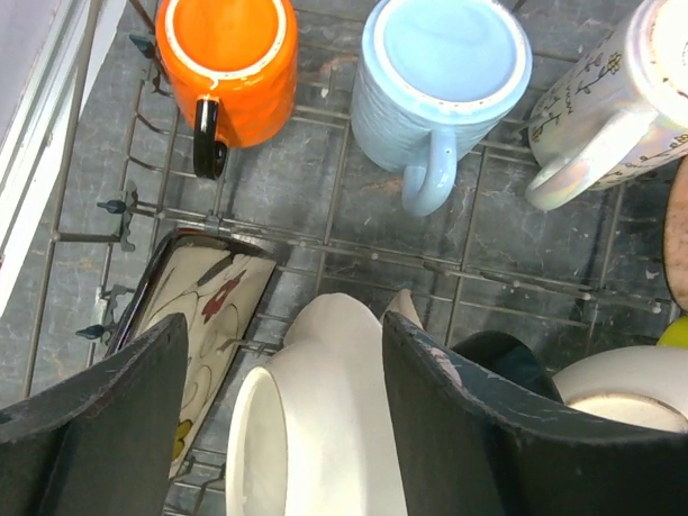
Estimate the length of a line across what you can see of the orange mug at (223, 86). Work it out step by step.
True span ≈ 7.7 cm
Edge pixels: (171, 86), (295, 86)
Span in the image = 295 - 171 = 124 px
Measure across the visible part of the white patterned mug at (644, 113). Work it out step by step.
True span ≈ 8.4 cm
Edge pixels: (610, 33), (665, 162)
Span in the image = sqrt((665 - 610)^2 + (162 - 33)^2) = 140 px
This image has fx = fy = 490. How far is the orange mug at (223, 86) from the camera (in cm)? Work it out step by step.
Distance from the camera = focal length * true span / span in the image = 490 * 7.7 / 124 = 30.4 cm
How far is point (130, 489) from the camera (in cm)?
9.4
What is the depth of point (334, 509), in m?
0.212
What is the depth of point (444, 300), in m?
0.409
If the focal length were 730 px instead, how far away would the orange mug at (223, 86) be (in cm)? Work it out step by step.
Distance from the camera = focal length * true span / span in the image = 730 * 7.7 / 124 = 45.3 cm
